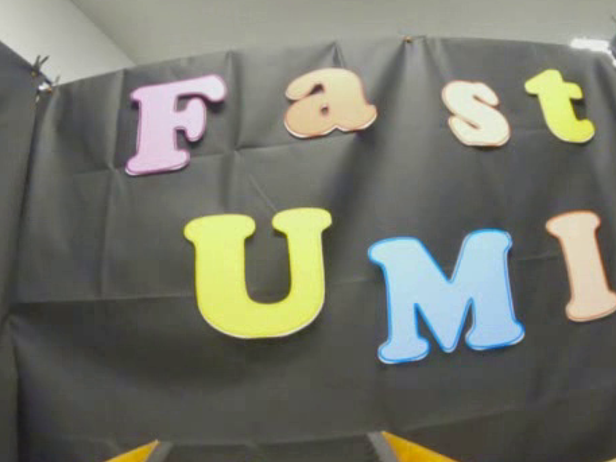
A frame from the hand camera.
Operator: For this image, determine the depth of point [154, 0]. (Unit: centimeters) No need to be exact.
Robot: 250 centimetres
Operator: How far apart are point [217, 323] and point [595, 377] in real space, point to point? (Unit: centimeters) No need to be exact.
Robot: 93 centimetres
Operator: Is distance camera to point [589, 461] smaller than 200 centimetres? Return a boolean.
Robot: True
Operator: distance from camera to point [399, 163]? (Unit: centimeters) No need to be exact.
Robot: 108 centimetres
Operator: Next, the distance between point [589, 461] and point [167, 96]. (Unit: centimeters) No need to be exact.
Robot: 167 centimetres
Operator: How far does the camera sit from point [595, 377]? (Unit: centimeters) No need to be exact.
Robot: 81 centimetres
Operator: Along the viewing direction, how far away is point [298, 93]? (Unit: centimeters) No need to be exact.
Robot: 120 centimetres
